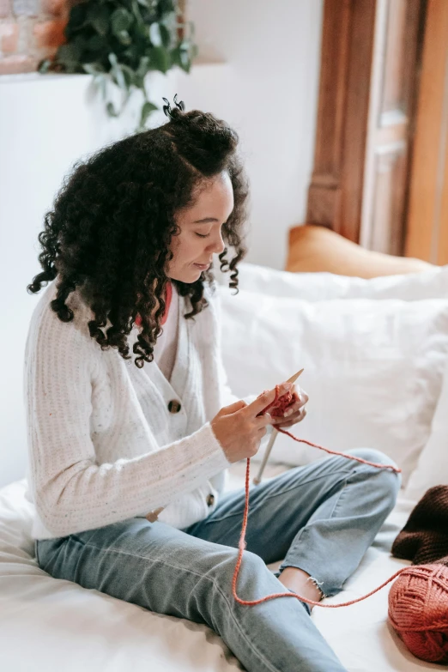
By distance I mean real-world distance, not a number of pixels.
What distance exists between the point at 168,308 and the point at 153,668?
1.97 feet

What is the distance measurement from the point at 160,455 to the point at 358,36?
1.48 m

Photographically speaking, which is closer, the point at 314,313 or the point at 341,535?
the point at 341,535

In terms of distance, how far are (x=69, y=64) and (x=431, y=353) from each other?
0.99m

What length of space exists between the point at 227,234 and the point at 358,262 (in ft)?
2.38

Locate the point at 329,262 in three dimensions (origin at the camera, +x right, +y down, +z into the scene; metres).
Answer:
(0.27, -0.19, 2.14)

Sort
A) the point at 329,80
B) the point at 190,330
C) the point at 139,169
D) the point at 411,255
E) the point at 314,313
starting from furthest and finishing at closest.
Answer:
the point at 411,255
the point at 329,80
the point at 314,313
the point at 190,330
the point at 139,169

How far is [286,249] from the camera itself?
8.18ft

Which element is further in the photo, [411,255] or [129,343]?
[411,255]

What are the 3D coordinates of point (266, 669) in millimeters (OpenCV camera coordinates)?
(55, 429, 1067)

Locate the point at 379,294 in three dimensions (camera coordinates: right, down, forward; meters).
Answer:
(0.36, -0.10, 1.92)

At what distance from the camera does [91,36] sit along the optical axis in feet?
6.04

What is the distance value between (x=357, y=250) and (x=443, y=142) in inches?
24.7

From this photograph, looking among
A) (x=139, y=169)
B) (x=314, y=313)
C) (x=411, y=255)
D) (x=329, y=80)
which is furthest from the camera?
(x=411, y=255)

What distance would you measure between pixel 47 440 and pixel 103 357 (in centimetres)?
16

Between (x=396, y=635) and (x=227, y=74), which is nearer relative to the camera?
(x=396, y=635)

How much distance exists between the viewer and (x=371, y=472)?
4.96ft

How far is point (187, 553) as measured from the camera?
4.01 feet

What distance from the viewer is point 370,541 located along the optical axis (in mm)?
1447

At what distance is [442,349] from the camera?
171 centimetres

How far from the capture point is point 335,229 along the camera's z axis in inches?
94.0

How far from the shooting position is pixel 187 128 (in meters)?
1.26

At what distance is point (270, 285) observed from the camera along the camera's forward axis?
2.01 metres
